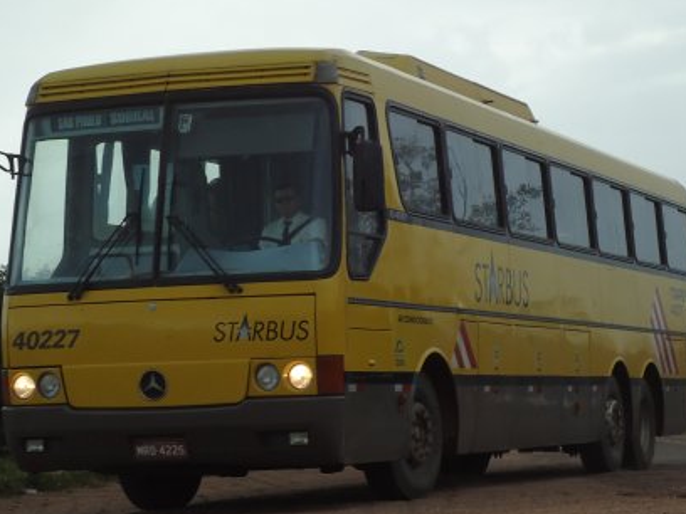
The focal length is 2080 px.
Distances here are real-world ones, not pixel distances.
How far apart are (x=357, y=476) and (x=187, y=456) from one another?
8.56 m

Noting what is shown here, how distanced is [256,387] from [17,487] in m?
6.66

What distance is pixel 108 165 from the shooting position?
15744 millimetres

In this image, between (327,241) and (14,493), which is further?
(14,493)

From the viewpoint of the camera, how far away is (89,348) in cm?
1544

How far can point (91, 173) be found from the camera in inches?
621

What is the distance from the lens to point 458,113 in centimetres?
1870

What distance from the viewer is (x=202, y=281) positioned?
15.2m

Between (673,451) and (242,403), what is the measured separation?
67.0 feet

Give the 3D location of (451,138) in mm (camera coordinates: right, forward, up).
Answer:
(954, 18296, 1043)

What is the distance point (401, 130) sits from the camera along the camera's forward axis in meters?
17.0

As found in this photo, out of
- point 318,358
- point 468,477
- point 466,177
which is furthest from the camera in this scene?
point 468,477

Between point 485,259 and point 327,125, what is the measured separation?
3.69 meters

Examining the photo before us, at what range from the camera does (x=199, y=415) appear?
1507cm

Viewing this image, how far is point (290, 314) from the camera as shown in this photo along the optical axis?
15032 mm

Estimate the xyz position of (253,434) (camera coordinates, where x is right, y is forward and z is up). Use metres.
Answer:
(-0.65, 14.98, -1.28)

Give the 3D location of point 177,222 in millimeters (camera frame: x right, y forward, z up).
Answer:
(-1221, 15337, 254)

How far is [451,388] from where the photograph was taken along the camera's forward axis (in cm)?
1772

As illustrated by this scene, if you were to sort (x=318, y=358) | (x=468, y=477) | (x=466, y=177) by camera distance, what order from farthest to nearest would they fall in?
1. (x=468, y=477)
2. (x=466, y=177)
3. (x=318, y=358)

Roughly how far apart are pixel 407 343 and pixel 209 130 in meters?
2.47

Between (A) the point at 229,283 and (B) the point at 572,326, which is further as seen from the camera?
(B) the point at 572,326

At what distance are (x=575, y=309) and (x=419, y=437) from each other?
16.6 ft
